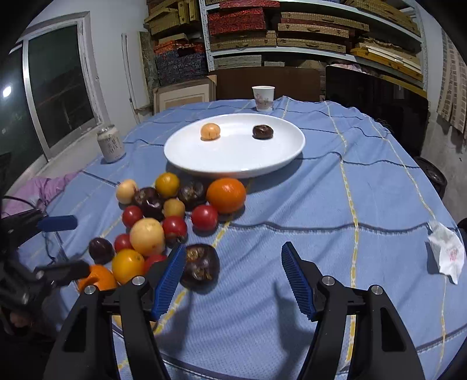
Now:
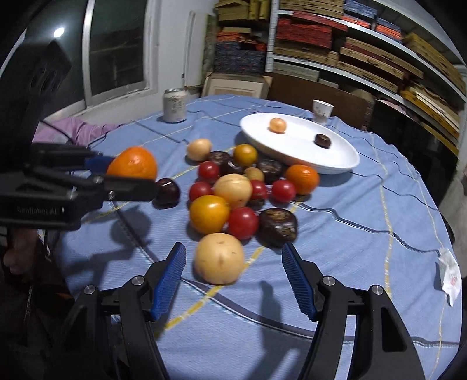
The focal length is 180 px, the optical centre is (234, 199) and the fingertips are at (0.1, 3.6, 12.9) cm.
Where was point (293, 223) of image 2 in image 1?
[211, 259]
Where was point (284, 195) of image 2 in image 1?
[205, 222]
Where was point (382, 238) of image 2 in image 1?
[343, 237]
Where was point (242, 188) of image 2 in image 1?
[152, 235]
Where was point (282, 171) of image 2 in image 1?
[205, 192]
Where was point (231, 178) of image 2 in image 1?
[141, 226]
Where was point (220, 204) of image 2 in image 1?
[132, 259]
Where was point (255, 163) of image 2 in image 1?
[178, 191]
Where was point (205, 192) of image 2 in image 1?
[124, 245]
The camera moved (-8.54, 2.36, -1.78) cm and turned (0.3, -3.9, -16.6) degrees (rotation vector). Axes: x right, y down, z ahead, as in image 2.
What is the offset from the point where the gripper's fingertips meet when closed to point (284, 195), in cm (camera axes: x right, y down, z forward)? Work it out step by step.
Match in image 1: (205, 222)
Lens distortion: small
With the camera's turn undone = (205, 222) rotated by (-0.3, 3.9, 16.6) degrees = (212, 215)
Shift in x = 212 - 284 = -72 px
Pixels from centre = 212 - 234 = -22 px
Depth = (focal length * move right - pixels from centre * move ahead) / shift = (180 * (-8.54) - (-22) * (-1.78)) / (-72) = (-1537.2 - 39.16) / (-72) = -1576.36 / (-72) = 21.9 cm
Right of the camera = (x - centre x) * depth / focal length = (284 - 234) * 21.9 / 180 = 6.1 cm
Down from the camera = (y - centre y) * depth / focal length = (195 - 199) * 21.9 / 180 = -0.5 cm
Offset = (right, down, depth) - fingertips = (6.1, -0.5, 21.9) - (0.1, 3.6, 12.9) = (6.0, -4.1, 9.0) cm
Between the fingers? no
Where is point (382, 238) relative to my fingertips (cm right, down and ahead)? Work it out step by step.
Match in image 1: (343, 237)
Lens distortion: too large to triangulate
Estimated depth: about 17.8 cm
Right of the camera: about 19.9 cm
Down from the camera: about 5.3 cm
Offset = (right, down, depth) - fingertips = (19.9, 5.3, 17.8) - (0.1, 3.6, 12.9) = (19.8, 1.7, 4.9) cm
Between the fingers? no
